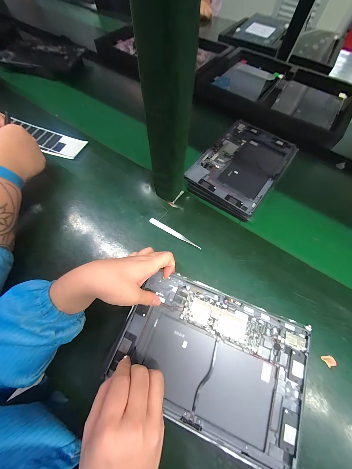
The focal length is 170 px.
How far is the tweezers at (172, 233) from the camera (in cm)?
32.6
